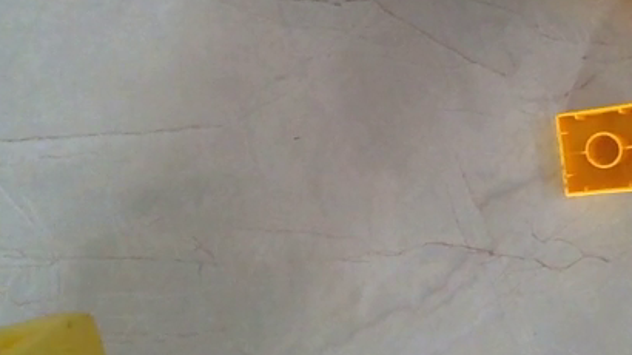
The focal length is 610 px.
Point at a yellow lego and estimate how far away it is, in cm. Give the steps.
Position in the image: (605, 152)
Edges: (599, 108), (610, 192)
Span in pixels = √((610 − 599)² + (192 − 108)²) = 85 px
Real span ≈ 3.1 cm
Depth = focal length × real span ÷ span in pixels = 610 × 3.1 ÷ 85 = 22.2 cm
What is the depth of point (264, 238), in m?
0.199
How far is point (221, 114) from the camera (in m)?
0.200
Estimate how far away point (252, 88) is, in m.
0.205
